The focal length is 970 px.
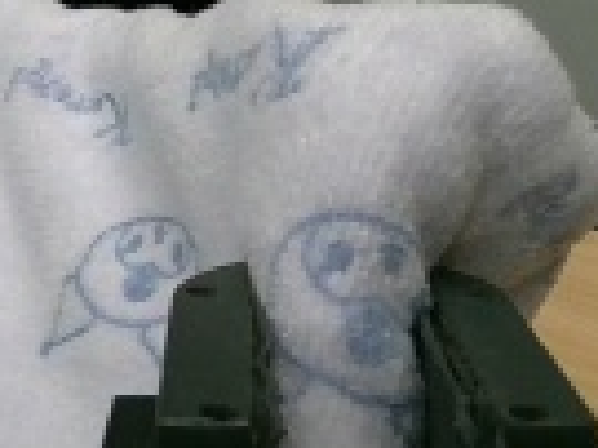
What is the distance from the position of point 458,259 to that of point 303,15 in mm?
33

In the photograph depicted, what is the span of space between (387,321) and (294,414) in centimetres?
1.2

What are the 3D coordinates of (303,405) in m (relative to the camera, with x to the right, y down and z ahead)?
(0.000, 0.017, 0.090)

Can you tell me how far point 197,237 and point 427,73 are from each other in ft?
0.12

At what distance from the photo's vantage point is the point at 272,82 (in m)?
0.11

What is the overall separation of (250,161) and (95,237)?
2.8 cm

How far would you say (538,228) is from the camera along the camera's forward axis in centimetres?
11.5

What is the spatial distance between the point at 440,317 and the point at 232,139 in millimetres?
37

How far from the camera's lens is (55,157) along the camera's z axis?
0.458 ft

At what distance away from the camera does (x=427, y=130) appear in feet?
0.32

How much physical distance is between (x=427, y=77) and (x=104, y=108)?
0.07 m

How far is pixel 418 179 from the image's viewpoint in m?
0.10

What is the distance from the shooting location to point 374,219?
0.311ft

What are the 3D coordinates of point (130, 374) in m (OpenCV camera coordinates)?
(-0.019, 0.017, 0.107)

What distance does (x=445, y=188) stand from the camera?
0.10 meters

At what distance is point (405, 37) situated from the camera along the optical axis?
0.10 meters

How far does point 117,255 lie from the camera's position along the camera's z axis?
0.12 meters

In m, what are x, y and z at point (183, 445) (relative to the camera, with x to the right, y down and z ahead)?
(-0.009, 0.017, 0.074)
